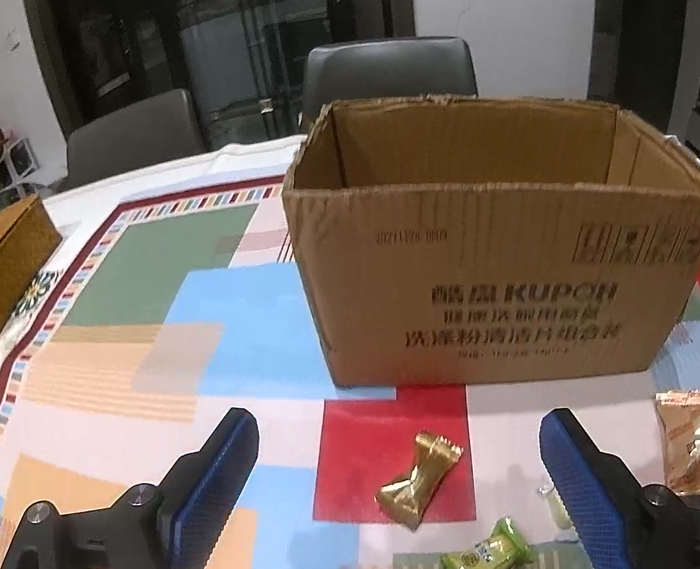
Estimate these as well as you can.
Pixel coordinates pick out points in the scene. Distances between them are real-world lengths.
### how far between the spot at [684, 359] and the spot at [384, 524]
0.256 m

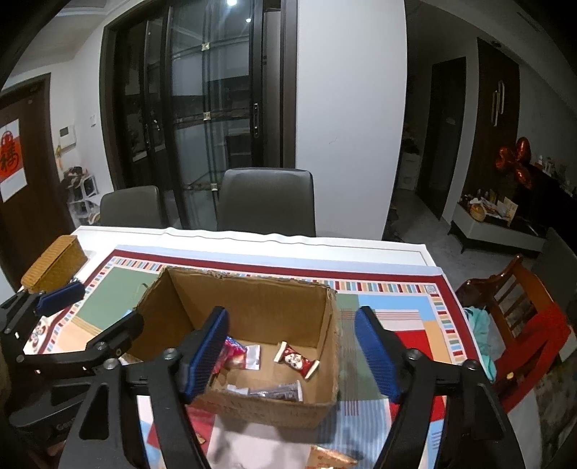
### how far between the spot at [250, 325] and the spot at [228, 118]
1.310 m

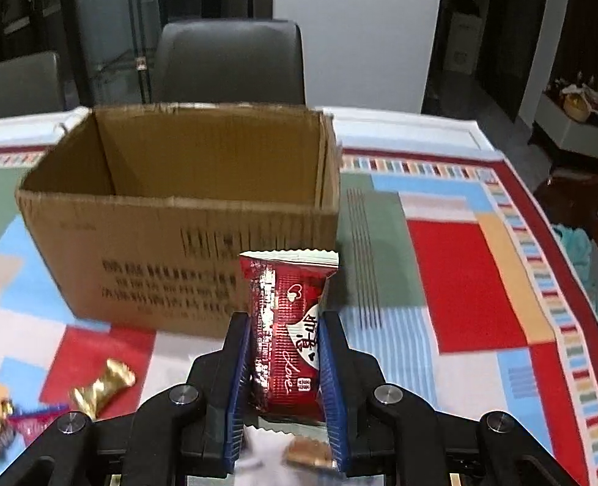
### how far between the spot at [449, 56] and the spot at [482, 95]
0.513 m

